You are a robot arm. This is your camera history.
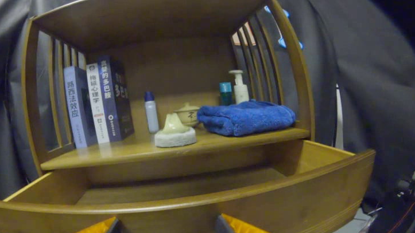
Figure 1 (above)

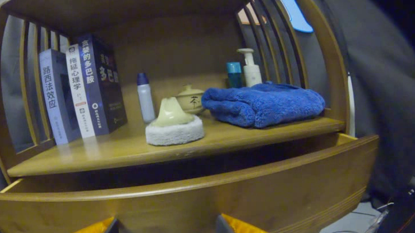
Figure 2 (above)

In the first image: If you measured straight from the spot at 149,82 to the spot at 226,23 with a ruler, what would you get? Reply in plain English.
Estimated: 34.8 cm.
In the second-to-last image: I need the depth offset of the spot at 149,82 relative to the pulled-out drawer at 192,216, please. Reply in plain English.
48.4 cm more distance.
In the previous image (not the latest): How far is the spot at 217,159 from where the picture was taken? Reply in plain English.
46.3 cm, roughly.
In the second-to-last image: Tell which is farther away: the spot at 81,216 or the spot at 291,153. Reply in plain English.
My answer is the spot at 291,153.
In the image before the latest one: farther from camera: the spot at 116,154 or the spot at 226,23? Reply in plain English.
Looks like the spot at 226,23.
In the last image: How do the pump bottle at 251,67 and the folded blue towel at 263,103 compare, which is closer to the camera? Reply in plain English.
That would be the folded blue towel.
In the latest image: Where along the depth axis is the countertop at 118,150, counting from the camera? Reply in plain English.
It's roughly 21.7 cm from the lens.
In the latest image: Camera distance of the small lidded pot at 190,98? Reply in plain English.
I'd estimate 42.5 cm.
